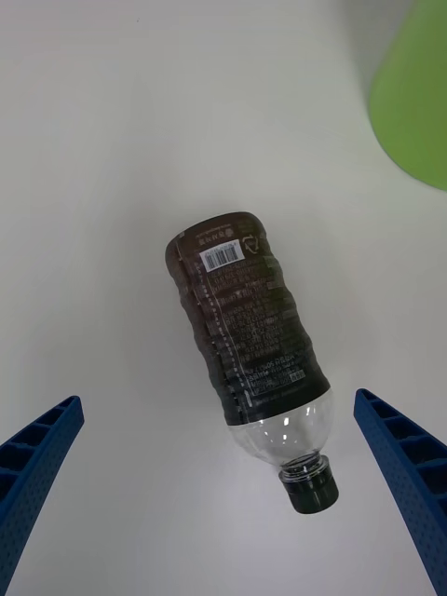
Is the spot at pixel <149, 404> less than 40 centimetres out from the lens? yes
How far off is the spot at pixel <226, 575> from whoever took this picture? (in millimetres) 246
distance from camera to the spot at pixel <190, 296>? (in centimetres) 22
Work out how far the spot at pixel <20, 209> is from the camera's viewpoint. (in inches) 11
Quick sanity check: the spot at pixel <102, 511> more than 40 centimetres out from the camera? no
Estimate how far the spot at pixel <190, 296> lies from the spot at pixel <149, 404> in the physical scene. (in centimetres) 9
